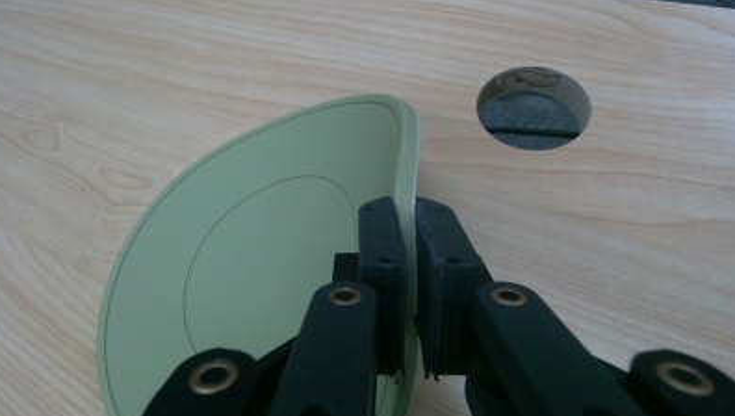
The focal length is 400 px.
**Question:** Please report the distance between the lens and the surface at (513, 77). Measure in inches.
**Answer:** Around 7.9 in.

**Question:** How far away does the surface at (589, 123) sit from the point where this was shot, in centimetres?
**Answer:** Around 17.7 cm.

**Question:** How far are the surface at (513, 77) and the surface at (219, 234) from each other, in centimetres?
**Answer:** Around 16.0 cm.

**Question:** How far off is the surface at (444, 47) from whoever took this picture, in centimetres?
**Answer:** Around 21.2 cm.

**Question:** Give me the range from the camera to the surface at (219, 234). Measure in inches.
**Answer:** Around 7.0 in.

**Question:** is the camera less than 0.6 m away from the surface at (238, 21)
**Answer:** Yes.

